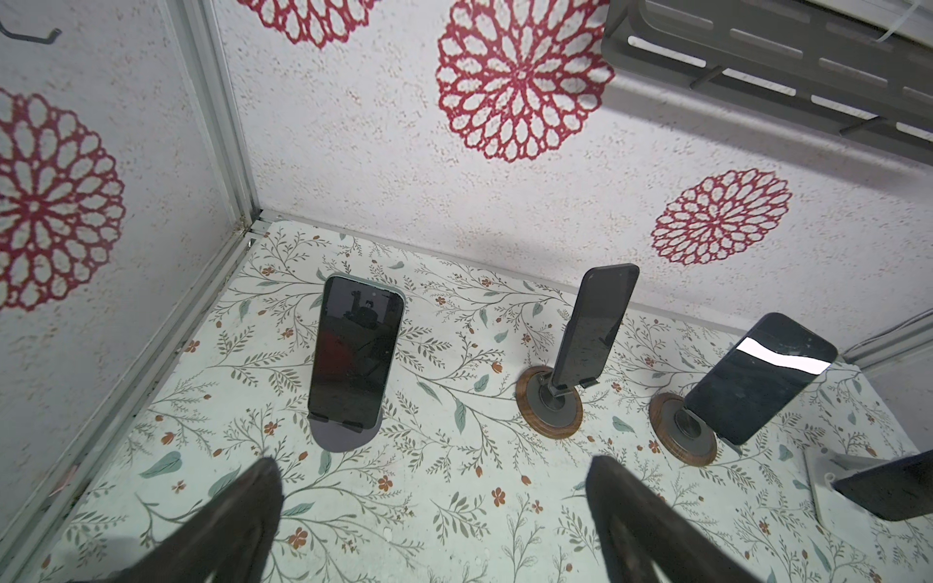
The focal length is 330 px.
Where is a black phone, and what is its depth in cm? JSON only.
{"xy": [607, 286], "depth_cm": 33.3}
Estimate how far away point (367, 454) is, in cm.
36.4
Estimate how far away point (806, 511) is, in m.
0.428
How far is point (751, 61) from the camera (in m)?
0.255
